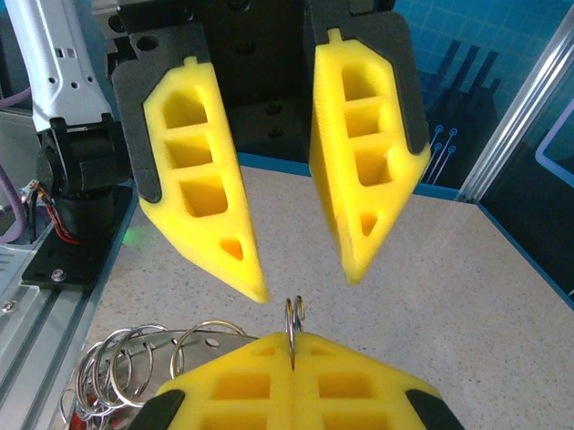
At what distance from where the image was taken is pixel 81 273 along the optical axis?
1.271ft

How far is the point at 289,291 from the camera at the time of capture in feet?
1.497

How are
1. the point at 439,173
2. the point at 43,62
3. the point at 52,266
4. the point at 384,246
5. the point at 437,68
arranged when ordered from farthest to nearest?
the point at 439,173 → the point at 437,68 → the point at 384,246 → the point at 52,266 → the point at 43,62

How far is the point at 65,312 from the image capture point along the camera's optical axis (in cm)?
35.8

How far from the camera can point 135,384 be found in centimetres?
30.8

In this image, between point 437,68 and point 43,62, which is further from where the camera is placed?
point 437,68

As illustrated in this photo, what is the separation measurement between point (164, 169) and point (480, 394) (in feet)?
1.487

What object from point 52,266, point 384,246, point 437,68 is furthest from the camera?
point 437,68

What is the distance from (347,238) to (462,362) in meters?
0.429

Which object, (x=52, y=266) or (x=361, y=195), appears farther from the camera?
(x=52, y=266)

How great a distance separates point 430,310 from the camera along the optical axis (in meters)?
0.493

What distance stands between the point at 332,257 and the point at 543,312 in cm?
34.9

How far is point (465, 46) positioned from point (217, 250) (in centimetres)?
77.4

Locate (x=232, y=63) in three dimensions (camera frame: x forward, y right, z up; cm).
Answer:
(11.9, -1.8, 5.1)

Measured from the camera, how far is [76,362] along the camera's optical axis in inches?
12.63

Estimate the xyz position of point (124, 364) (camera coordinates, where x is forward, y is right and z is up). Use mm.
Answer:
(319, -147, -136)

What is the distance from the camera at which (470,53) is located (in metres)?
0.694

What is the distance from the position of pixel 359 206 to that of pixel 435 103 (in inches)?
29.82

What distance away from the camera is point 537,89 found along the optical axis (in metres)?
0.726

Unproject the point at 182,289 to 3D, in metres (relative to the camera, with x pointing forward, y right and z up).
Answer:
(0.418, -0.122, -0.087)

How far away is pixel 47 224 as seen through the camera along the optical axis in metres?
0.446

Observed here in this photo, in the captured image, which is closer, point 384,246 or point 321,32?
point 321,32

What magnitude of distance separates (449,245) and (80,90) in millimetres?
608
